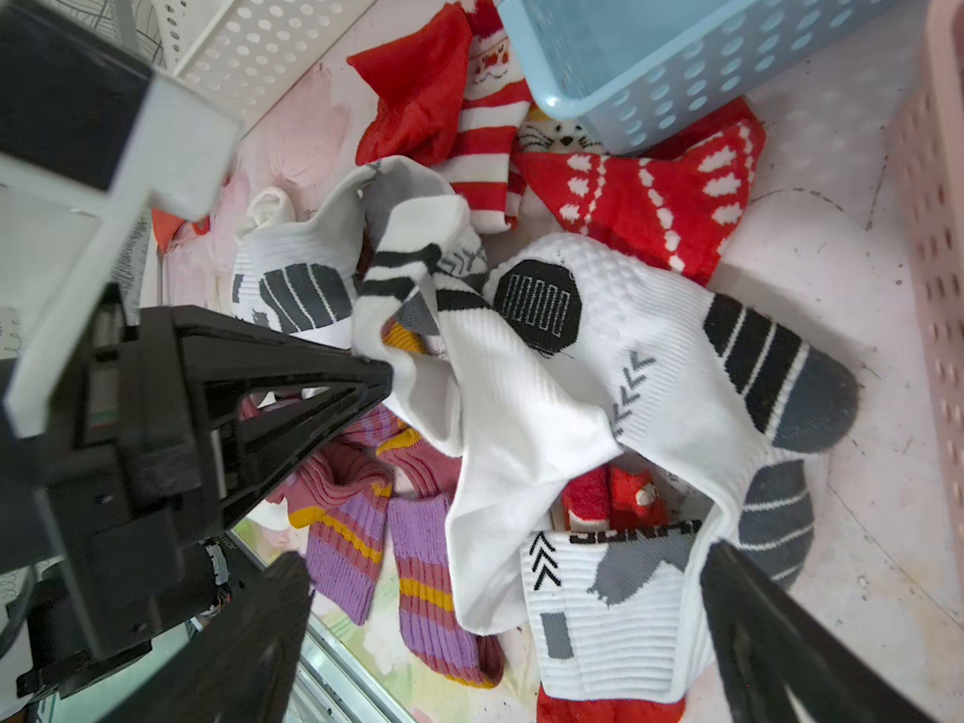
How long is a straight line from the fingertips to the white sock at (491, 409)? The gap is 121 mm.
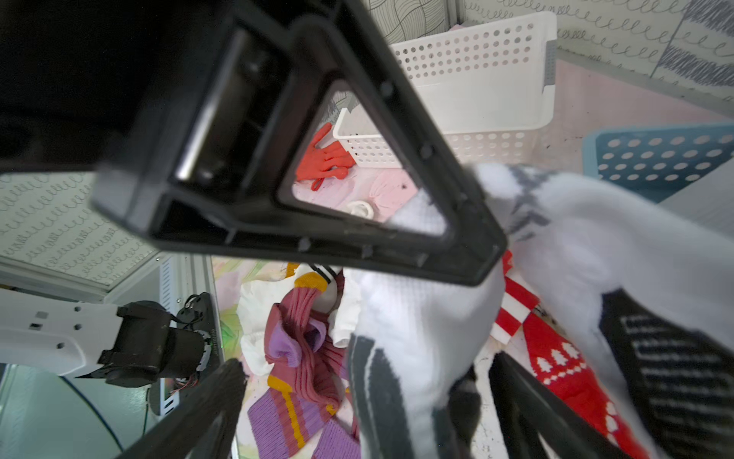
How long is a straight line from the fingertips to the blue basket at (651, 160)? The gap is 351 mm.
